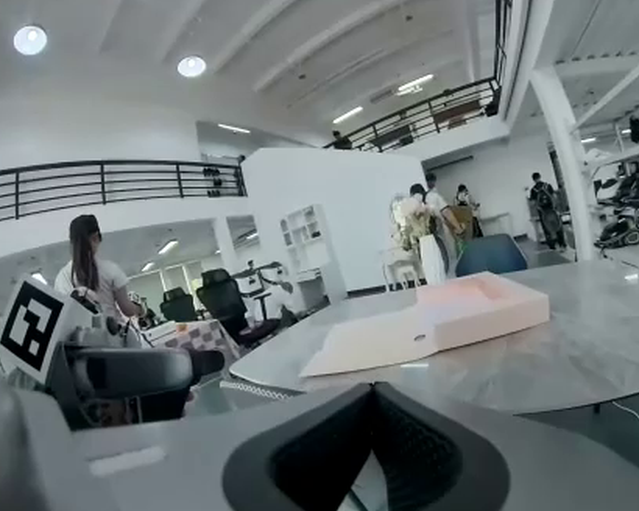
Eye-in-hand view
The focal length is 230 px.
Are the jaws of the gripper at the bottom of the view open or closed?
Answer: The gripper looks closed, with its tips meeting.
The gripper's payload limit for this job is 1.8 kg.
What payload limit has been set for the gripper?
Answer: The payload limit is 1.8 kg.
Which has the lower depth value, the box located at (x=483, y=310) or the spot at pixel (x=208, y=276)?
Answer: box located at (x=483, y=310)
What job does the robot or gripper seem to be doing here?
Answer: Handling an open box
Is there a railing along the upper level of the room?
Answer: Yes, a dark railing runs along the upper level.
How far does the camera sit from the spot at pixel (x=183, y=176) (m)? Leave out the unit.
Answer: 4.96
